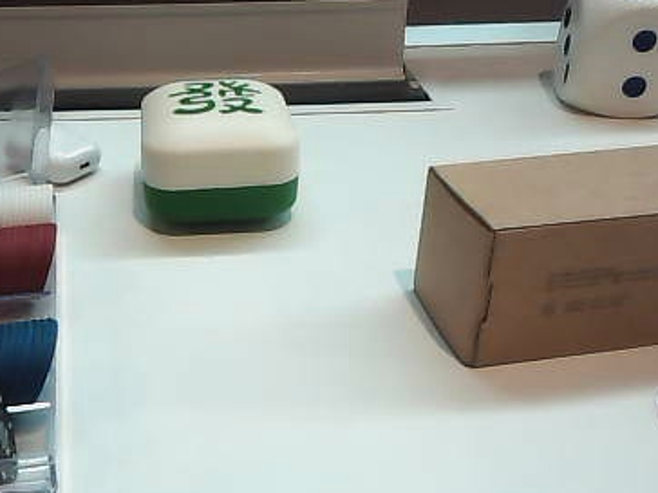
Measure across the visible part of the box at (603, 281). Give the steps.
Actual size ≈ 9.1 cm
Endpoints: (592, 152), (610, 352)
Apparent size = √((610 − 592)² + (352 − 152)²) = 201 px
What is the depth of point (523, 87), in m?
0.648
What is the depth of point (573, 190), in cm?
34.9
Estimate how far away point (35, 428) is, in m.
0.317
